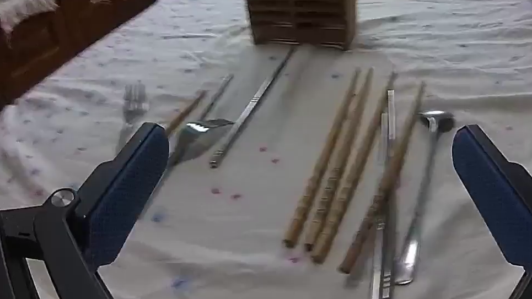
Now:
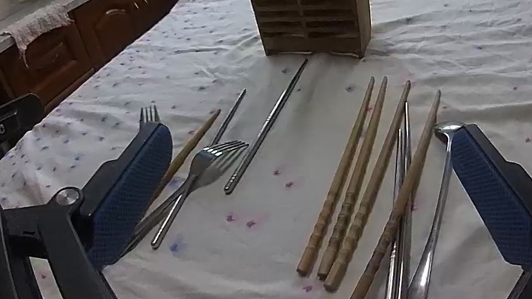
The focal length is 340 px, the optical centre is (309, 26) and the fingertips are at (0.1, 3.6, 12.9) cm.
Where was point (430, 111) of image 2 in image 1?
[414, 99]
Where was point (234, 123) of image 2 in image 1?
[220, 103]
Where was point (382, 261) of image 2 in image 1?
[369, 232]
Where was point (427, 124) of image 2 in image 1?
[411, 110]
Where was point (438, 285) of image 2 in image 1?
[425, 258]
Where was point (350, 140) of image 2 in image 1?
[335, 122]
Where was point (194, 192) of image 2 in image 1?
[179, 165]
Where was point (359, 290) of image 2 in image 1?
[347, 260]
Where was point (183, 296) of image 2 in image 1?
[165, 266]
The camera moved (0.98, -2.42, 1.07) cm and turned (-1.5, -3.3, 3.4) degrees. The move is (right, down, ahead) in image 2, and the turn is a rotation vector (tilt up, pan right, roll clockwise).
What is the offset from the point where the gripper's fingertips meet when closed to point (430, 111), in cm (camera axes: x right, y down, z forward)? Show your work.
In image 1: (414, 99)
Lens distortion: too large to triangulate
Estimated depth: about 29.8 cm
Right of the camera: about 11.4 cm
Down from the camera: about 8.0 cm
Offset = (right, down, depth) - fingertips = (11.4, 8.0, 29.8) - (0.1, 3.6, 12.9) = (11.3, 4.4, 16.9) cm
Would the fingertips close on that exact spot? no
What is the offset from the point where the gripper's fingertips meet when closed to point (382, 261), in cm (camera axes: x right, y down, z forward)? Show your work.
In image 1: (369, 232)
Lens distortion: too large to triangulate
Estimated depth: about 17.1 cm
Right of the camera: about 4.5 cm
Down from the camera: about 14.6 cm
Offset = (right, down, depth) - fingertips = (4.5, 14.6, 17.1) - (0.1, 3.6, 12.9) = (4.4, 11.0, 4.2) cm
Would the fingertips close on that exact spot? no
